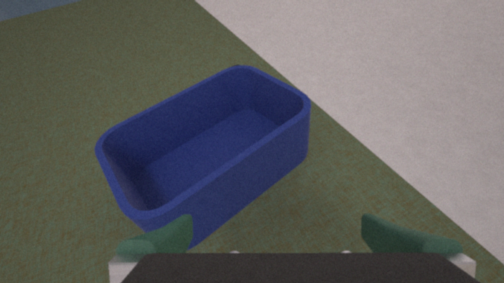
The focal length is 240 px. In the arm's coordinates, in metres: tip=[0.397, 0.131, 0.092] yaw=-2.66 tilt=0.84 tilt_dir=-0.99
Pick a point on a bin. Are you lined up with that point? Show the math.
Bin: at (204, 144)
Where the gripper would land, going straight down: (282, 275)
Gap right in the picture ≈ -0.087 m
Gap up in the picture ≈ 0.151 m
Picture right, in the arm's axes = (cos(yaw), sin(yaw)) = (cos(-2.66), sin(-2.66)) = (-0.886, -0.463)
Picture up, in the arm's axes = (-sin(yaw), cos(yaw)) = (0.463, -0.886)
Move = gap right * picture right + gap up * picture up = -0.087 * (-0.886, -0.463) + 0.151 * (0.463, -0.886) = (0.147, -0.094) m
Goal = tip + move = (0.397, 0.131) + (0.147, -0.094) = (0.544, 0.037) m
Length of the move = sqrt(0.147^2 + (-0.094)^2) = 0.174 m
Lined up (within 0.02 m)? 0.174 >= 0.02, so no
